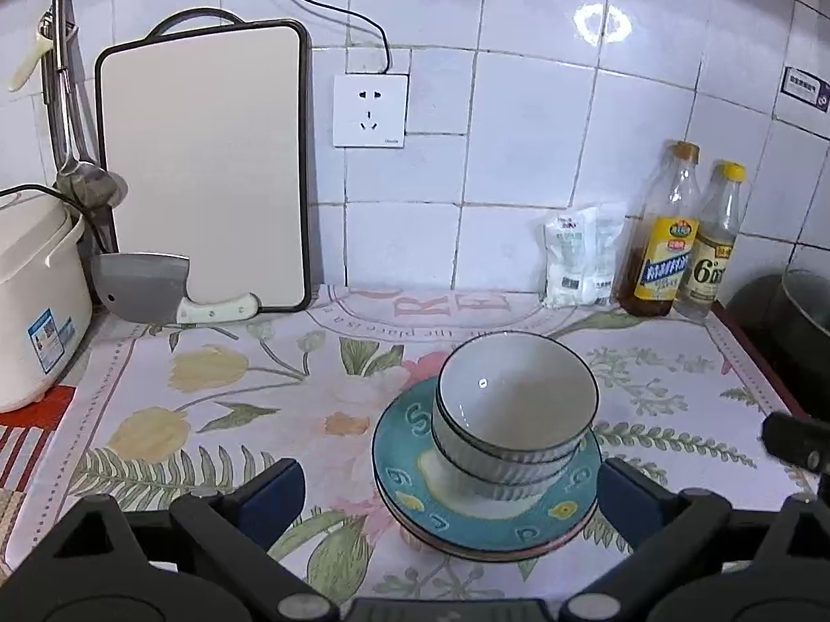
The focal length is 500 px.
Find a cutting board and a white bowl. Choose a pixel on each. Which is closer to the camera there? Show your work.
Cutting board: at (202, 115), depth ≈ 48.6 cm
White bowl: at (518, 396), depth ≈ 40.0 cm
Compare the depths: 40.0 < 48.6
Closer: white bowl
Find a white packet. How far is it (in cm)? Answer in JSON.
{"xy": [585, 243], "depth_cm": 64.2}
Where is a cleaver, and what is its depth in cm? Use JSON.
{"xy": [143, 288], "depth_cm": 56.9}
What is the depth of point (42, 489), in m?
0.37
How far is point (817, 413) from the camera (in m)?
0.59
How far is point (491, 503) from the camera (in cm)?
38.1
